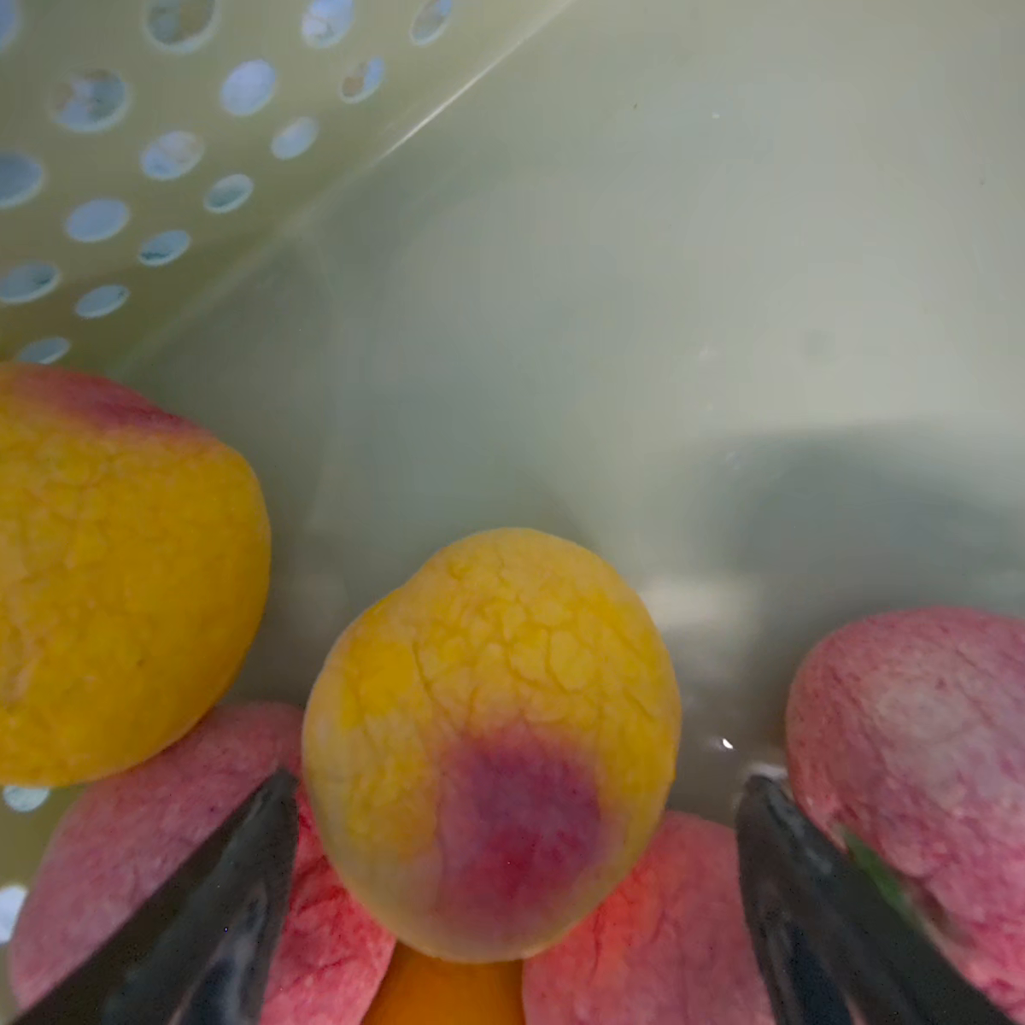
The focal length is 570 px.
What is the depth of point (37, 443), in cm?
9.0
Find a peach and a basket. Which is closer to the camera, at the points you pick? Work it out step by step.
Peach: pixel (494, 702), depth ~ 8.8 cm
Basket: pixel (818, 301), depth ~ 12.5 cm
Compare the depths: 8.8 < 12.5
Closer to the camera: peach
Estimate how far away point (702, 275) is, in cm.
12.5
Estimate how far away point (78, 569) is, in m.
0.089
